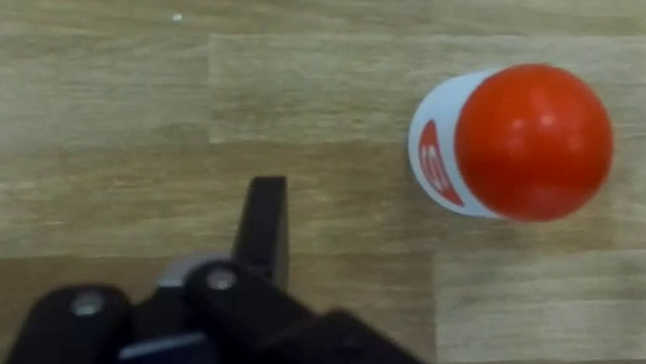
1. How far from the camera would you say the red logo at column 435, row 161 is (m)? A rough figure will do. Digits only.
0.16
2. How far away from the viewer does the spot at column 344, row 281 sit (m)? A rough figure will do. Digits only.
0.19
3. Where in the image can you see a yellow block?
No yellow block in this image.
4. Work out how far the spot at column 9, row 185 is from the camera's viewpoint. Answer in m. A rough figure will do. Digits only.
0.18
